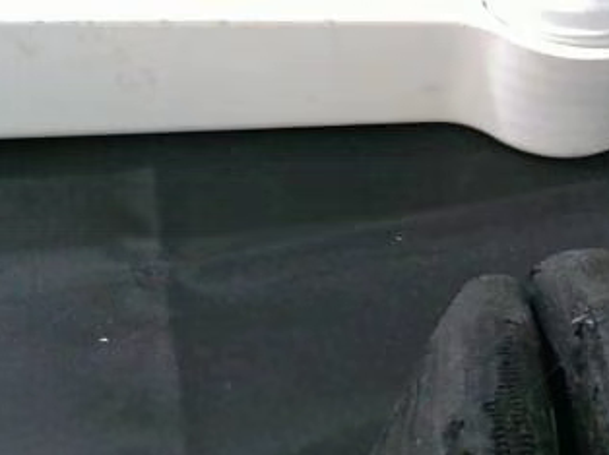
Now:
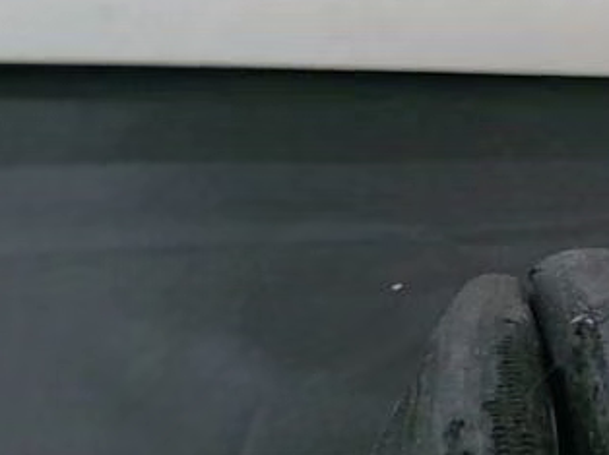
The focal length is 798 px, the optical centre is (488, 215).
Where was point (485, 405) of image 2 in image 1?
on the gripper
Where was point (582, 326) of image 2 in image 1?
on the gripper
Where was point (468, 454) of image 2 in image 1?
on the gripper
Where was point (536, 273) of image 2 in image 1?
on the gripper
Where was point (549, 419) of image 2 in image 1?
on the gripper
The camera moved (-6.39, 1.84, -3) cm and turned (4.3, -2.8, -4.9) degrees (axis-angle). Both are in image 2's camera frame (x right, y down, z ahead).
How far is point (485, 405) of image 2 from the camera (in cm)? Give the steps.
Match in image 1: it moves with the camera, so can't triangulate
Estimated depth ≈ 6.8 cm
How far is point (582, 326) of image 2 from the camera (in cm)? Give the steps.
Match in image 1: it moves with the camera, so can't triangulate
Estimated depth ≈ 7.6 cm
